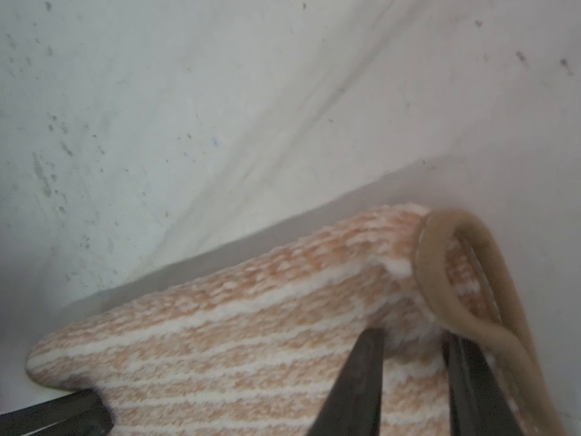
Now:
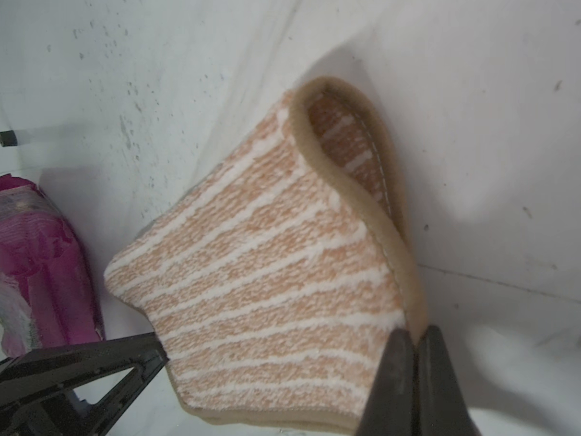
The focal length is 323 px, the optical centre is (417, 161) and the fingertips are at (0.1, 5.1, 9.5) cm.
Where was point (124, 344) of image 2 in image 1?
[53, 428]
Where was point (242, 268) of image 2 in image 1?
[261, 380]
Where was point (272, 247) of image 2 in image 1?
[316, 366]
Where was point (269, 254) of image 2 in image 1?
[308, 372]
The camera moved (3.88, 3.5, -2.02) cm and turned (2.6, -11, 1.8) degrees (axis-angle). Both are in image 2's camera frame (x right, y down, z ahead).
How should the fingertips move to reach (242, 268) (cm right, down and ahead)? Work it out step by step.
Same point in image 1: (261, 380)
Lens distortion: small
Corrected for the turn = (261, 380) rotated by (-2.6, 11, -1.8) degrees = (335, 390)
Disparity in y = 390 - 268 = 122 px
Pixels from centre = 390 - 161 = 229 px
Depth = (focal length * move down - pixels from centre * move ahead) / disparity = (323 * 3.5 - 229 * (-2.02)) / 122 = (1130.5 - (-462.58)) / 122 = 1593.08 / 122 = 13.1 cm
Right of the camera ~ -7.1 cm
Down from the camera ~ 4.0 cm
Offset = (right, down, depth) - fingertips = (-7.1, 4.0, 13.1) - (0.1, 5.1, 9.5) = (-7.2, -1.1, 3.6) cm
Would the fingertips close on that exact spot? no
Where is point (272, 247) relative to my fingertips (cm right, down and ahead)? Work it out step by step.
Same point in image 1: (316, 366)
Lens distortion: small
Corrected for the turn = (316, 366) rotated by (-2.6, 11, -1.8) degrees = (386, 381)
Disparity in y = 381 - 247 = 134 px
Pixels from centre = 381 - 161 = 220 px
Depth = (focal length * move down - pixels from centre * move ahead) / disparity = (323 * 3.5 - 220 * (-2.02)) / 134 = (1130.5 - (-444.4)) / 134 = 1574.9 / 134 = 11.8 cm
Right of the camera ~ -5.2 cm
Down from the camera ~ 2.9 cm
Offset = (right, down, depth) - fingertips = (-5.2, 2.9, 11.8) - (0.1, 5.1, 9.5) = (-5.3, -2.2, 2.3) cm
Would the fingertips close on that exact spot? no
